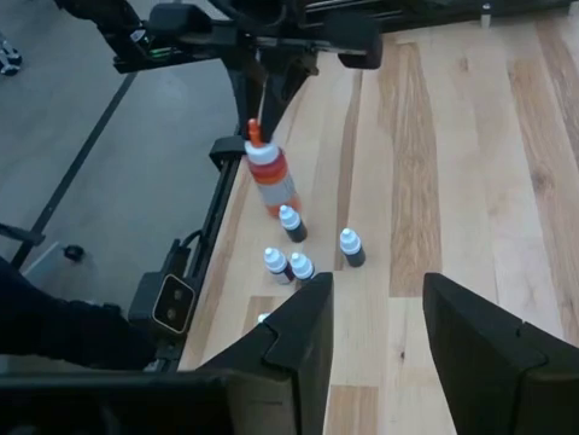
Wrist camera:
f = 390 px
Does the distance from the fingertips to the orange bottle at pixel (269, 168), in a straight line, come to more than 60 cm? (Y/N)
N
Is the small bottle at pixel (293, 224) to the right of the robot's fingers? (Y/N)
N
